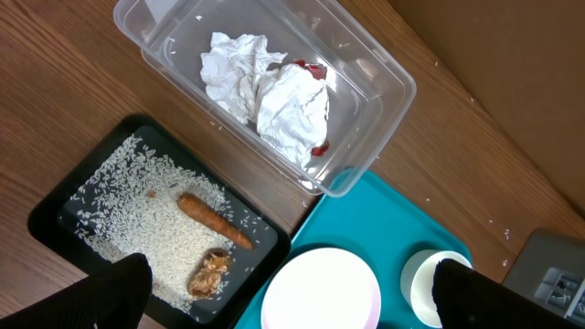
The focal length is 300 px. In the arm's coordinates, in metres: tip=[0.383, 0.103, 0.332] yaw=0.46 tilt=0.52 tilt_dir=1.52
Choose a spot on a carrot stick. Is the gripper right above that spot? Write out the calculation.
Carrot stick: pixel (194, 206)
Going straight down, the gripper lands at: (227, 187)
Gap right in the picture ~ -0.044 m
Gap up in the picture ~ -0.023 m
Picture right, in the arm's axes = (cos(yaw), sin(yaw)) = (cos(0.46), sin(0.46)) = (0.896, 0.444)
Picture up, in the arm's axes = (-sin(yaw), cos(yaw)) = (-0.444, 0.896)
Move = gap right * picture right + gap up * picture up = -0.044 * (0.896, 0.444) + (-0.023) * (-0.444, 0.896) = (-0.029, -0.040) m
Goal = tip + move = (0.383, 0.103) + (-0.029, -0.040) = (0.354, 0.063) m
Length of the move = sqrt((-0.029)**2 + (-0.040)**2) = 0.049 m
Lined up (within 0.02 m)? 0.049 >= 0.02, so no
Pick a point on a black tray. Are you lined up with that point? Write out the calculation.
Black tray: pixel (53, 219)
Going straight down, the gripper lands at: (227, 187)
Gap right in the picture ~ -0.211 m
Gap up in the picture ~ -0.038 m
Picture right, in the arm's axes = (cos(yaw), sin(yaw)) = (cos(0.46), sin(0.46)) = (0.896, 0.444)
Picture up, in the arm's axes = (-sin(yaw), cos(yaw)) = (-0.444, 0.896)
Move = gap right * picture right + gap up * picture up = -0.211 * (0.896, 0.444) + (-0.038) * (-0.444, 0.896) = (-0.172, -0.128) m
Goal = tip + move = (0.383, 0.103) + (-0.172, -0.128) = (0.211, -0.025) m
Length of the move = sqrt((-0.172)**2 + (-0.128)**2) = 0.214 m
Lined up (within 0.02 m)? 0.214 >= 0.02, so no
